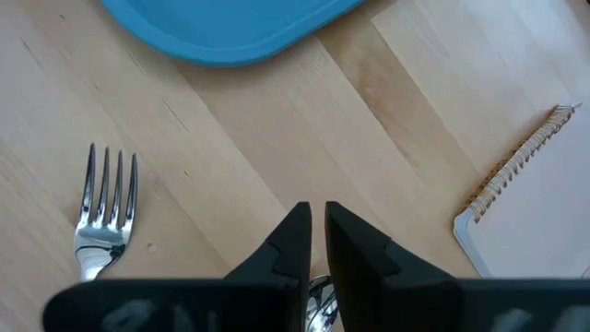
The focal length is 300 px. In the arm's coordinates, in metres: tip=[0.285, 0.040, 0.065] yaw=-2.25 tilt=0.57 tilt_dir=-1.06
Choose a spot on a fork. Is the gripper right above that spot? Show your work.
Fork: at (101, 240)
Going straight down, the gripper lands at: (283, 216)
Error right in the image: about -0.097 m
Error up in the image: about -0.012 m
Image right, in the arm's axes = (cos(yaw), sin(yaw)) = (cos(-2.25), sin(-2.25)) = (-0.628, -0.778)
Image up, in the arm's axes = (-sin(yaw), cos(yaw)) = (0.778, -0.628)
Move = error right * image right + error up * image up = -0.097 * (-0.628, -0.778) + (-0.012) * (0.778, -0.628) = (0.052, 0.083) m
Goal = tip + move = (0.285, 0.040) + (0.052, 0.083) = (0.337, 0.123) m
Distance to move = sqrt(0.052^2 + 0.083^2) = 0.098 m
Lined up (within 0.02 m)? 0.098 >= 0.02, so no
